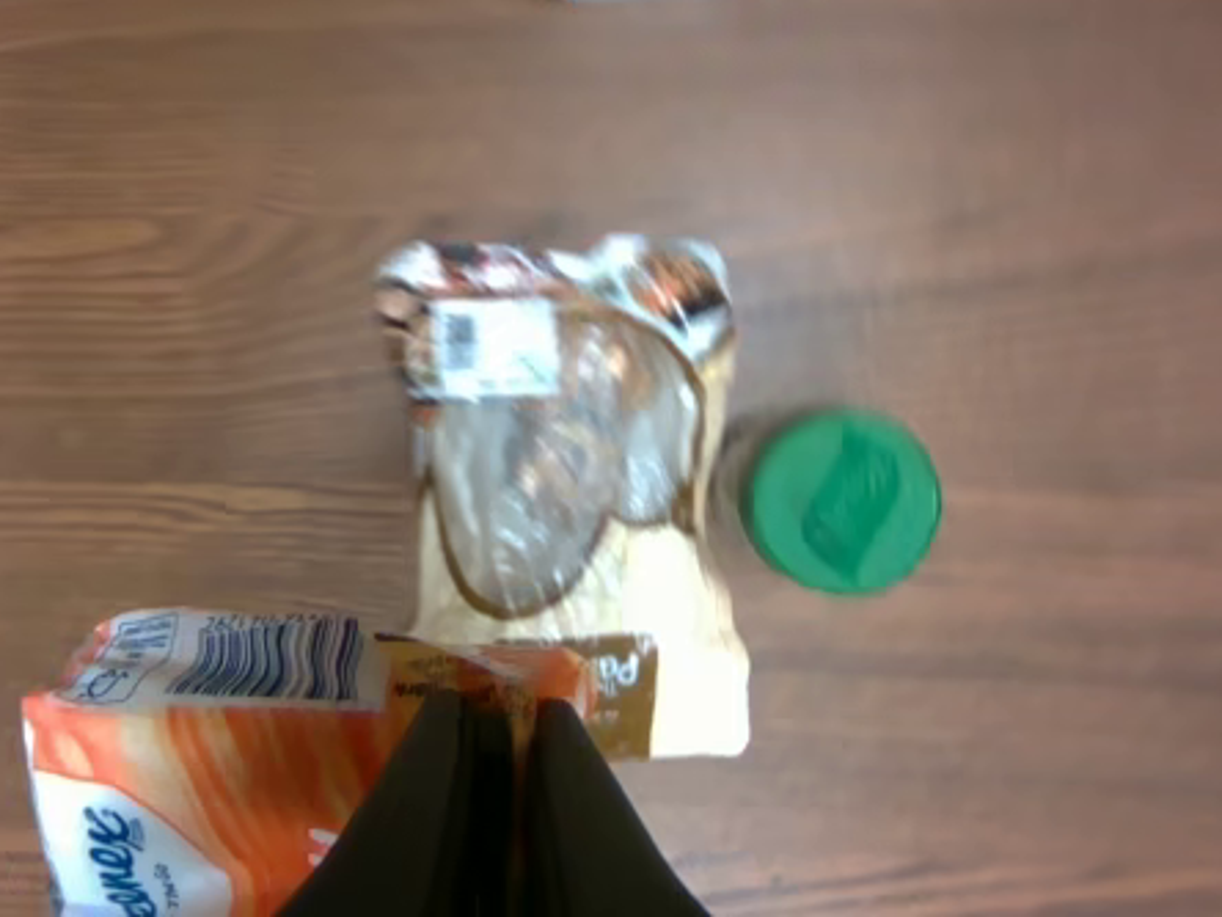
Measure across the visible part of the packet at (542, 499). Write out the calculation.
Physical size ≈ 12.9 cm
Edges: (420, 505), (706, 493)
Size in the image = √((706 − 420)² + (505 − 493)²) = 286 px
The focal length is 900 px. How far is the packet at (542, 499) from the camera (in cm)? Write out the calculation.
Depth = focal length × physical size ÷ size in the image = 900 × 12.9 ÷ 286 = 40.6 cm
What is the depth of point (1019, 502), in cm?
39.1
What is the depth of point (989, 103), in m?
0.393
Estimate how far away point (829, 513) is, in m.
0.312
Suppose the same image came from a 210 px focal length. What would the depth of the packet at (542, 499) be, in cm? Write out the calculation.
Depth = focal length × physical size ÷ size in the image = 210 × 12.9 ÷ 286 = 9.5 cm
